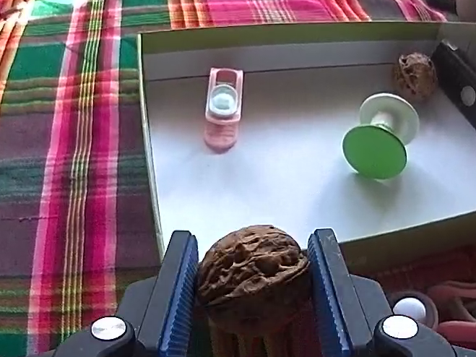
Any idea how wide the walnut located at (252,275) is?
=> 0.029 metres
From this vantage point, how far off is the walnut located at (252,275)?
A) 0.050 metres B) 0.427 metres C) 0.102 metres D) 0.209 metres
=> C)
